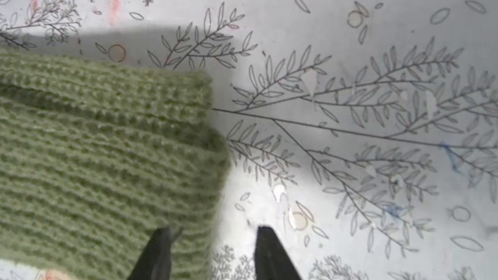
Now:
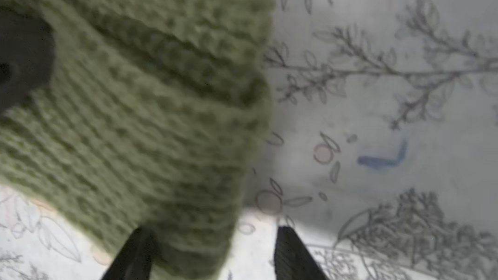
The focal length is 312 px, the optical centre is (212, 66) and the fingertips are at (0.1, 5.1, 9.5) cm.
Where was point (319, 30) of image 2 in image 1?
[393, 271]
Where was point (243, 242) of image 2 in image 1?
out of view
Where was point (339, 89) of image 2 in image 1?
out of view
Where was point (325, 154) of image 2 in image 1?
out of view
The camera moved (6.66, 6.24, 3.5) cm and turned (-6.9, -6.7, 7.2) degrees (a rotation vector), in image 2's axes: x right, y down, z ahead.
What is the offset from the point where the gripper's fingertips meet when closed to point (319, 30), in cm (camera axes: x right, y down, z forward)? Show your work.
Same point in image 1: (393, 271)
Lens distortion: small, but non-square pixels can throw off triangulation
Depth by eye ≈ 9.1 cm
Right of the camera = (x - centre x) × depth / focal length = (319 - 212) × 9.1 / 312 = 3.1 cm
Down from the camera = (y - centre y) × depth / focal length = (30 - 66) × 9.1 / 312 = -1.0 cm
Offset = (right, down, depth) - fingertips = (3.1, -1.0, 9.1) - (0.1, 5.1, 9.5) = (3.0, -6.1, -0.4) cm
Is that point where the fingertips would close? no
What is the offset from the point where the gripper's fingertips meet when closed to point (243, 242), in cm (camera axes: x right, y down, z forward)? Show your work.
Same point in image 1: out of view, so can't triangulate
Depth by eye ≈ 11.4 cm
Right of the camera ≈ 1.1 cm
Down from the camera ≈ 6.0 cm
Offset = (right, down, depth) - fingertips = (1.1, 6.0, 11.4) - (0.1, 5.1, 9.5) = (1.0, 0.9, 1.9) cm
Is that point where the fingertips would close? maybe
